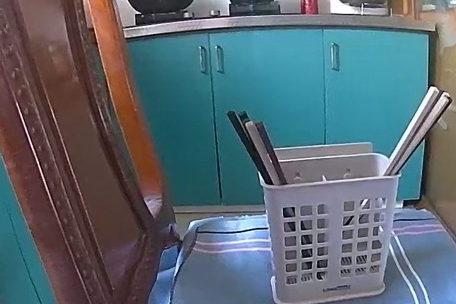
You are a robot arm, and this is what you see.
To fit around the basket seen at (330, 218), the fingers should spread 12.1cm.
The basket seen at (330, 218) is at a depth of 35.5cm.
